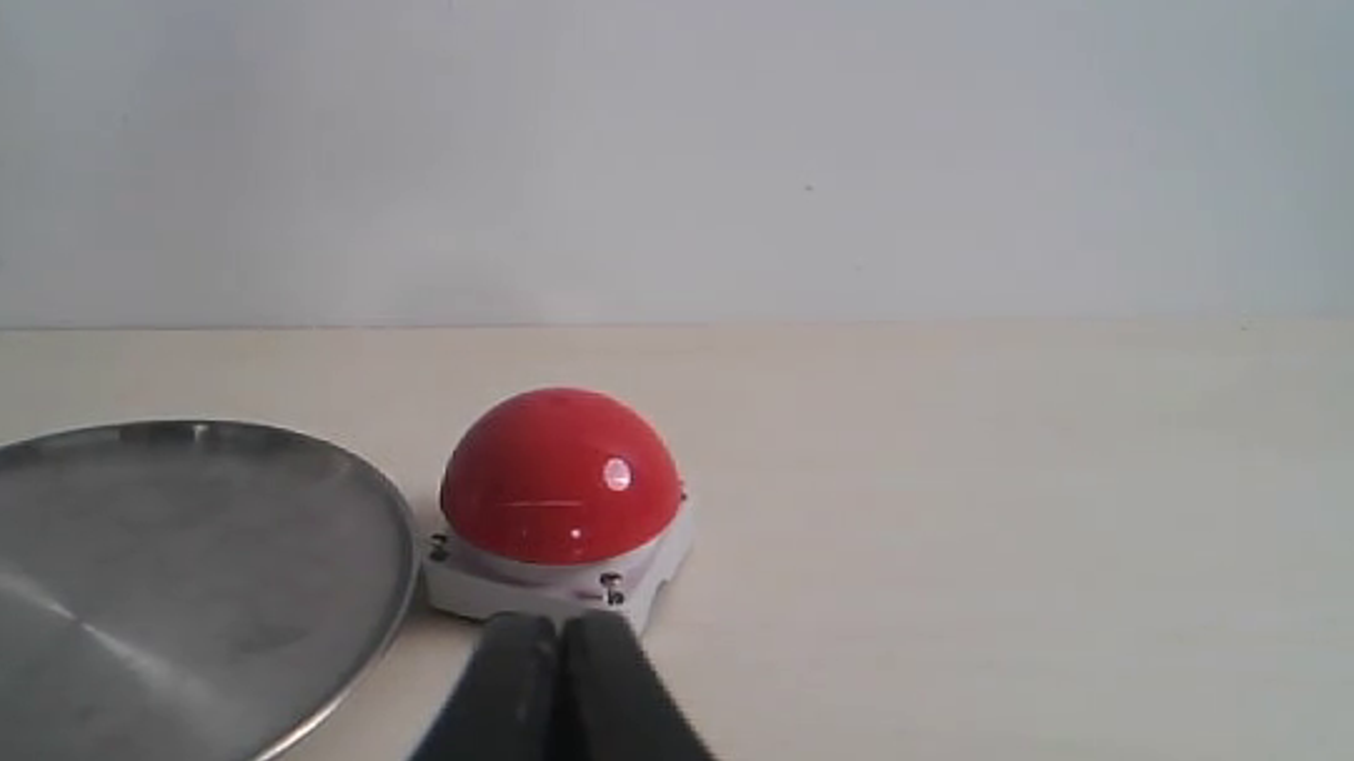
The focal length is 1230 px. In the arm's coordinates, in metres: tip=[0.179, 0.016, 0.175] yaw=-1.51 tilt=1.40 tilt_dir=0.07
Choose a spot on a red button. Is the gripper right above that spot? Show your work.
Red button: pixel (561, 476)
Going straight down, the gripper lands: below the image
Gap right in the image: about -0.002 m
Gap up in the image: about 0.281 m
Image right, in the arm's axes = (cos(yaw), sin(yaw)) = (cos(-1.51), sin(-1.51)) = (0.061, -0.998)
Image up, in the arm's axes = (-sin(yaw), cos(yaw)) = (0.998, 0.061)
Move = gap right * image right + gap up * image up = -0.002 * (0.061, -0.998) + 0.281 * (0.998, 0.061) = (0.280, 0.019) m
New position = tip + move = (0.179, 0.016) + (0.280, 0.019) = (0.459, 0.035) m
Distance to move = sqrt(0.280^2 + 0.019^2) = 0.281 m
Lined up (within 0.02 m)? 0.281 >= 0.02, so no
